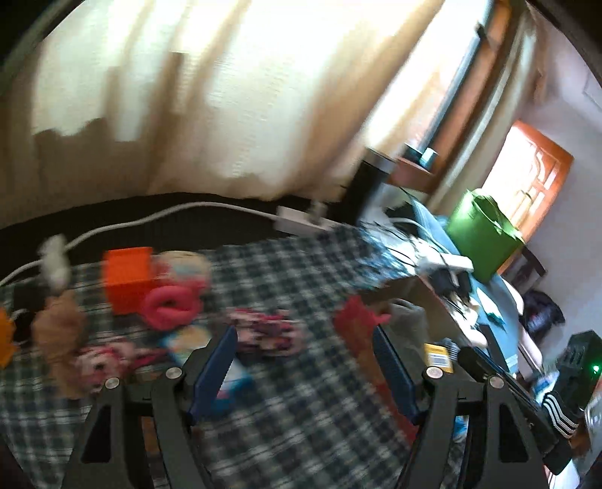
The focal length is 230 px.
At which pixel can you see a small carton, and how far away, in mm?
(188, 339), 196 mm

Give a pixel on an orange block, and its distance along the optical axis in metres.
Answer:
(128,278), 0.178 metres

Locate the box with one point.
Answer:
(429,297)

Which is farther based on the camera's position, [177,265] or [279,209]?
[279,209]

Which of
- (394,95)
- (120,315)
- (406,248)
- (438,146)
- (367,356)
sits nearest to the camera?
(120,315)

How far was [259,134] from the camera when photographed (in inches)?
11.49

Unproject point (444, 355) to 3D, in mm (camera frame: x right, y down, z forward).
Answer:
(187, 121, 250)

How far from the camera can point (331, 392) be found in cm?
22.8

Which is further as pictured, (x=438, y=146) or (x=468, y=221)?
(x=438, y=146)

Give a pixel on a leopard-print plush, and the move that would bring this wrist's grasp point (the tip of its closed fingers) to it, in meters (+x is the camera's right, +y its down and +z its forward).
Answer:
(267, 331), offset (-0.035, 0.031, 0.089)

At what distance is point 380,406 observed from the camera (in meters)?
0.230

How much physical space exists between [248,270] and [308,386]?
0.575 ft

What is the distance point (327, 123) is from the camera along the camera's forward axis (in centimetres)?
38.7

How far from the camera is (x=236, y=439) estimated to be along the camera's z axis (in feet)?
0.522

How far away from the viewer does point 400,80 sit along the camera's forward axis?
320 millimetres

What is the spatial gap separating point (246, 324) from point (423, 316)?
21.0cm

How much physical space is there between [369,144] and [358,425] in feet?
1.648

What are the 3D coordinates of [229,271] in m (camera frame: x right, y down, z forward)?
(-0.101, 0.010, 0.303)

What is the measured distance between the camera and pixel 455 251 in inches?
27.89

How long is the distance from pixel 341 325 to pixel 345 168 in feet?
1.036

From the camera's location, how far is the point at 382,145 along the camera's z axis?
47.2 cm

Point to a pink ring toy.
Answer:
(169, 305)
